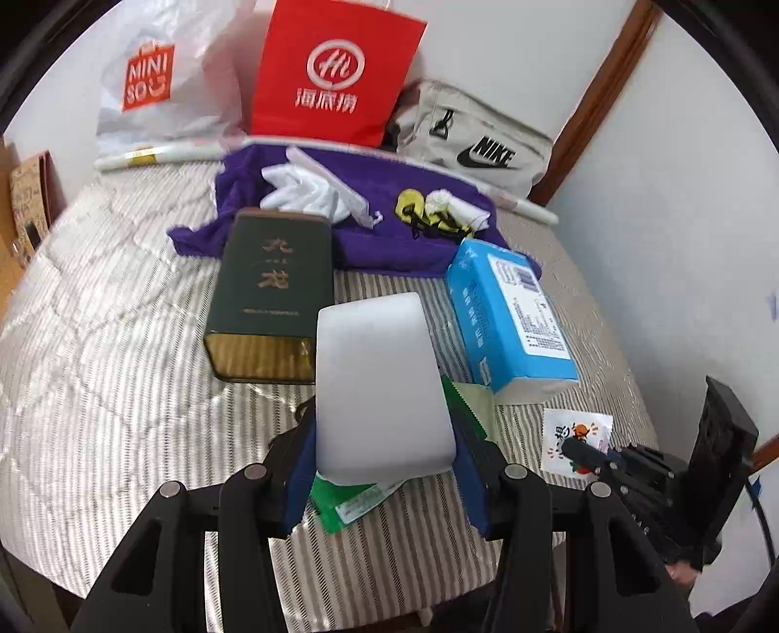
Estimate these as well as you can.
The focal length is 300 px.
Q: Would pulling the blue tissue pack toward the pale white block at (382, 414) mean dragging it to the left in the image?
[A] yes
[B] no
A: [A] yes
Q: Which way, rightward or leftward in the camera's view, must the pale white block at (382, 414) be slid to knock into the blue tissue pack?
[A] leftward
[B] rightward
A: [B] rightward
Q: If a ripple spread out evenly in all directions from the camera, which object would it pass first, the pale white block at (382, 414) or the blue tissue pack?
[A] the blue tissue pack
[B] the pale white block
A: [B] the pale white block
